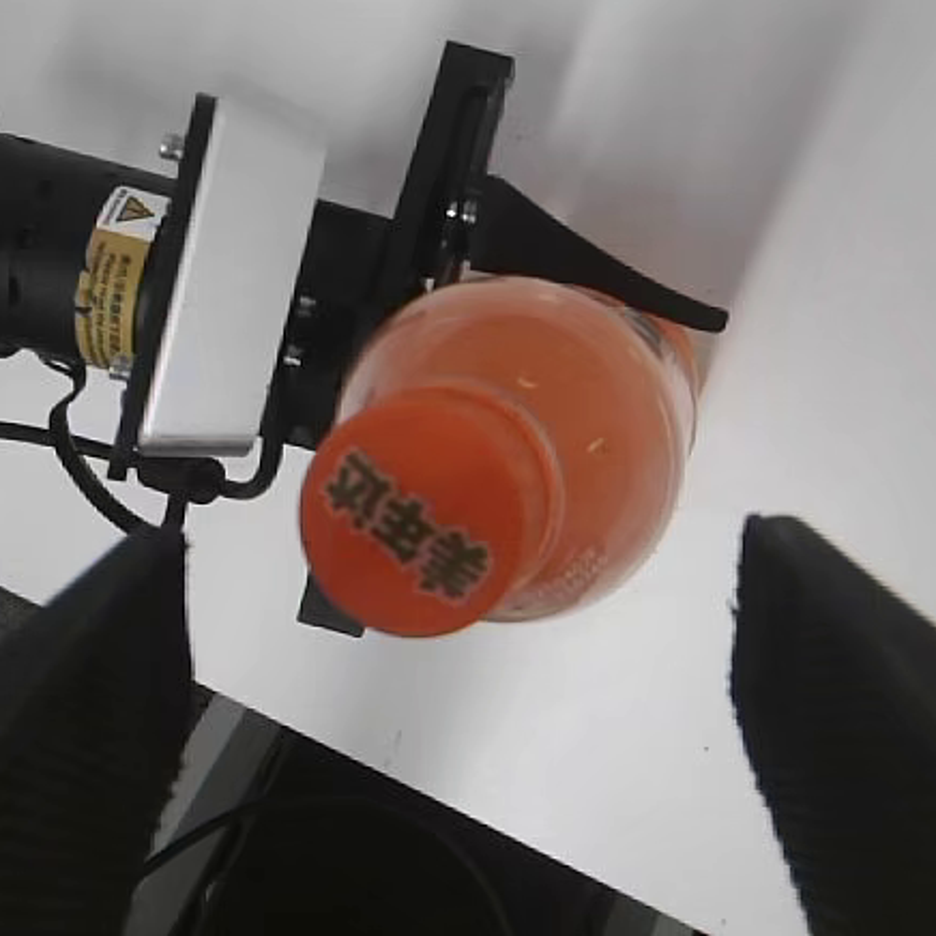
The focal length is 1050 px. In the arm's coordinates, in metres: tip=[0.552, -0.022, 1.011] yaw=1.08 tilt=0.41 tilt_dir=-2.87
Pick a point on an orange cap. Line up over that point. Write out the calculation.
Orange cap: at (430, 490)
Spot straight below the gripper: (479, 586)
Offset right in the image ≈ -0.007 m
Offset up in the image ≈ 0.011 m
Image right, in the arm's axes = (cos(yaw), sin(yaw)) = (cos(1.08), sin(1.08)) = (0.471, 0.882)
Image up, in the arm's axes = (-sin(yaw), cos(yaw)) = (-0.882, 0.471)
Move = offset right * image right + offset up * image up = -0.007 * (0.471, 0.882) + 0.011 * (-0.882, 0.471) = (-0.013, -0.001) m
New position = tip + move = (0.552, -0.022) + (-0.013, -0.001) = (0.539, -0.023) m
Length of the move = sqrt((-0.013)^2 + (-0.001)^2) = 0.013 m
Lined up to begin with (within 0.02 m)? 0.013 < 0.02, so yes
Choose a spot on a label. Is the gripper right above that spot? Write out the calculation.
Label: at (129, 217)
Spot straight below the gripper: (479, 586)
Offset right in the image ≈ -0.127 m
Offset up in the image ≈ 0.047 m
Image right, in the arm's axes = (cos(yaw), sin(yaw)) = (cos(1.08), sin(1.08)) = (0.471, 0.882)
Image up, in the arm's axes = (-sin(yaw), cos(yaw)) = (-0.882, 0.471)
Move = offset right * image right + offset up * image up = -0.127 * (0.471, 0.882) + 0.047 * (-0.882, 0.471) = (-0.101, -0.090) m
New position = tip + move = (0.552, -0.022) + (-0.101, -0.090) = (0.451, -0.112) m
Length of the move = sqrt((-0.101)^2 + (-0.090)^2) = 0.135 m
Lined up (within 0.02 m)? 0.135 >= 0.02, so no
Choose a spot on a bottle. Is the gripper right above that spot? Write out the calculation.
Bottle: at (496, 473)
Spot straight below the gripper: (479, 586)
Offset right in the image ≈ 0.001 m
Offset up in the image ≈ 0.013 m
Image right, in the arm's axes = (cos(yaw), sin(yaw)) = (cos(1.08), sin(1.08)) = (0.471, 0.882)
Image up, in the arm's axes = (-sin(yaw), cos(yaw)) = (-0.882, 0.471)
Move = offset right * image right + offset up * image up = 0.001 * (0.471, 0.882) + 0.013 * (-0.882, 0.471) = (-0.011, 0.007) m
New position = tip + move = (0.552, -0.022) + (-0.011, 0.007) = (0.541, -0.015) m
Length of the move = sqrt((-0.011)^2 + 0.007^2) = 0.013 m
Lined up (within 0.02 m)? 0.013 < 0.02, so yes
